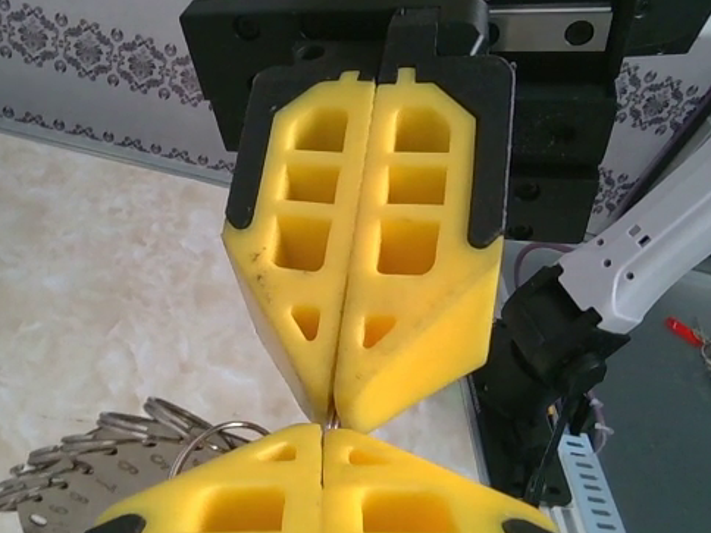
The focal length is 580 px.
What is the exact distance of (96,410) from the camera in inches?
16.47

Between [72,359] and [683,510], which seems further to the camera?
[683,510]

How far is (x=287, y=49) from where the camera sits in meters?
0.133

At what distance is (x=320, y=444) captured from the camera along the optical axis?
0.277ft

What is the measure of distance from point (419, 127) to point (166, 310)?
0.434 m

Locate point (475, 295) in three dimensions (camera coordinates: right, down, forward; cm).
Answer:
(2.0, 0.5, 9.9)

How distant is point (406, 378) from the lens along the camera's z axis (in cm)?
10.0

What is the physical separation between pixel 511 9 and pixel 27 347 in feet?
1.431

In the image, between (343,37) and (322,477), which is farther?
(343,37)

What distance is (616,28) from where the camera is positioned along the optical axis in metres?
0.129

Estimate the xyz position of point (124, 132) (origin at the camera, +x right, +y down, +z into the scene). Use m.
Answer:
(-0.288, -0.166, 0.696)

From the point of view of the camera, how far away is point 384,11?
0.123m

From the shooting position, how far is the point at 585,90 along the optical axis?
13.8cm

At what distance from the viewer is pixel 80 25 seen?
604 millimetres

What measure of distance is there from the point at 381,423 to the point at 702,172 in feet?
1.276

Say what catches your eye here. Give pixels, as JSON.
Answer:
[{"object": "keyring", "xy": [109, 483]}]

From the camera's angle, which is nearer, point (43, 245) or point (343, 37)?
point (343, 37)

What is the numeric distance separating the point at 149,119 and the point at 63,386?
1.250 ft
